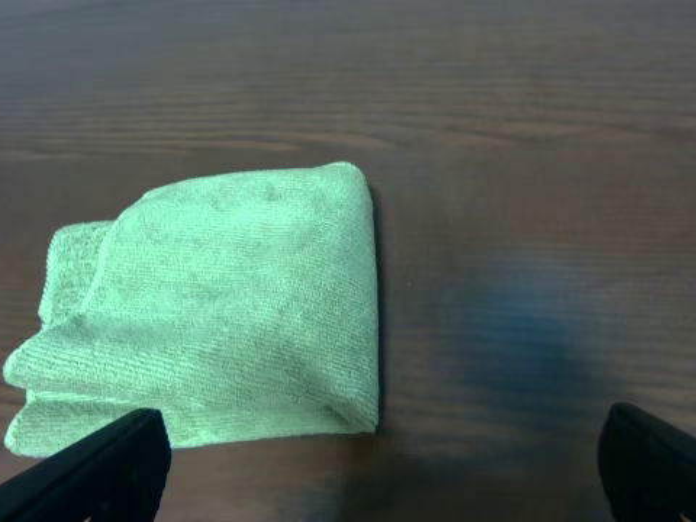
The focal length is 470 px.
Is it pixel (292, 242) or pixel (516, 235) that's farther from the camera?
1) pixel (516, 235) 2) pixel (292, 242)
1

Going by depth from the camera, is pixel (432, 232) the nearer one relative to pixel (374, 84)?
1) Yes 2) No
1

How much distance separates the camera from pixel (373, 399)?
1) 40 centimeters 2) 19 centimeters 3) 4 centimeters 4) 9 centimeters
2

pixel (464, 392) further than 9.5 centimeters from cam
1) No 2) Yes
2

